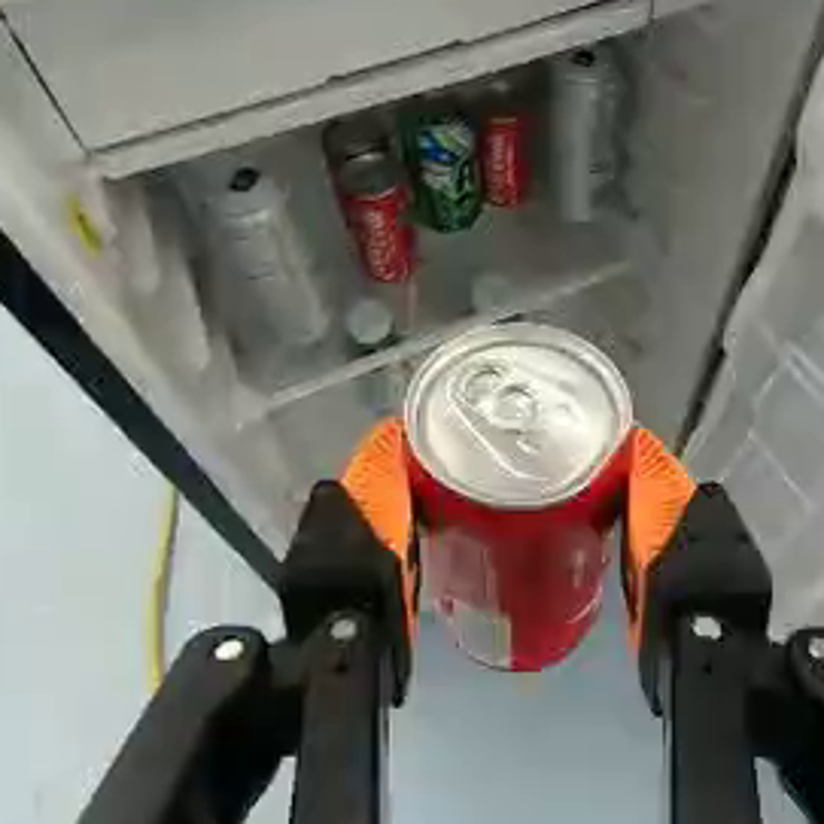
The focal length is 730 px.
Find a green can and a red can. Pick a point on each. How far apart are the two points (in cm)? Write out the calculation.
Green can: pixel (442, 147), depth: about 60.3 cm
Red can: pixel (515, 412), depth: about 16.7 cm
Difference across the image: about 18.5 cm
Depth difference = 60.3 - 16.7 = 43.6 cm
Distance = sqrt(difference across the image^2 + depth difference^2) = sqrt(18.5^2 + 43.6^2) = 47.4 cm
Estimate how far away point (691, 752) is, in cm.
10.6
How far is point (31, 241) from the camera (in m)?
0.306
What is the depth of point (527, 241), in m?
0.683
